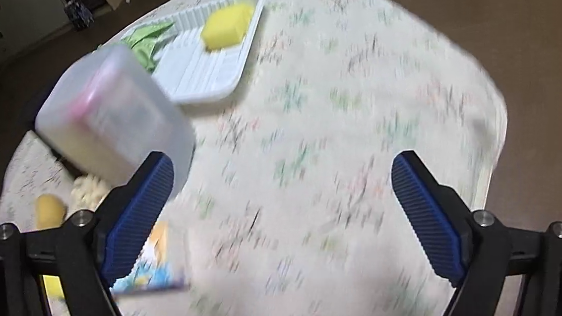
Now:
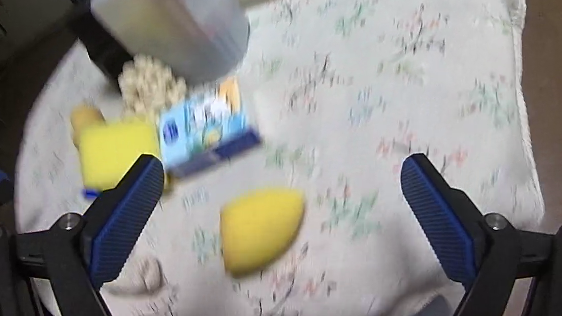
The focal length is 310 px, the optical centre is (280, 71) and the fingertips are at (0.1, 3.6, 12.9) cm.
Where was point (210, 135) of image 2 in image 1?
[139, 279]
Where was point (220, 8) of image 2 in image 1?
[157, 136]
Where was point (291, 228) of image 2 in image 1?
out of view
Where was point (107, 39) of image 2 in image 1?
[55, 151]
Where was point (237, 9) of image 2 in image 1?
[181, 125]
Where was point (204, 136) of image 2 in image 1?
[135, 280]
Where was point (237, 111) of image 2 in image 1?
[163, 265]
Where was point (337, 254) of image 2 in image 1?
out of view
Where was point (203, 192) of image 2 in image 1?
[139, 312]
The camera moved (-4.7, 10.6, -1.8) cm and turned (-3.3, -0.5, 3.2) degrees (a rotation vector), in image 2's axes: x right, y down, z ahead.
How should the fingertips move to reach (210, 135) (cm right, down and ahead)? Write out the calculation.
Match in image 1: (139, 279)
Lens distortion: too large to triangulate
Estimated depth: about 20.4 cm
Right of the camera: about -4.8 cm
Down from the camera: about 4.4 cm
From the fingertips = (right, down, depth) - fingertips = (-4.8, 4.4, 20.4) - (0.1, 3.6, 12.9) = (-4.9, 0.8, 7.5) cm
Between the fingers? no
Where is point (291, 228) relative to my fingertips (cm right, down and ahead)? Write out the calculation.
Match in image 1: out of view, so can't triangulate
Estimated depth: about 14.7 cm
Right of the camera: about 0.5 cm
Down from the camera: about 8.2 cm
From the fingertips = (right, down, depth) - fingertips = (0.5, 8.2, 14.7) - (0.1, 3.6, 12.9) = (0.4, 4.6, 1.8) cm
Between the fingers? no
